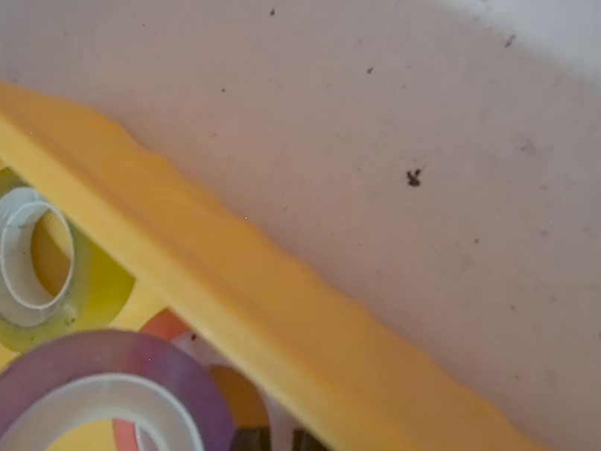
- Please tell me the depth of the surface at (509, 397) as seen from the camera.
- about 113 mm
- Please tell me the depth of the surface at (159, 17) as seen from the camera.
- about 136 mm
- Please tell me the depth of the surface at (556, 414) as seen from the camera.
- about 110 mm
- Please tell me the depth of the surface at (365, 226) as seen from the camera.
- about 120 mm
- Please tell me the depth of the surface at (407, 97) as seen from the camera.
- about 114 mm
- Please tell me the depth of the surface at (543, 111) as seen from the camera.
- about 104 mm
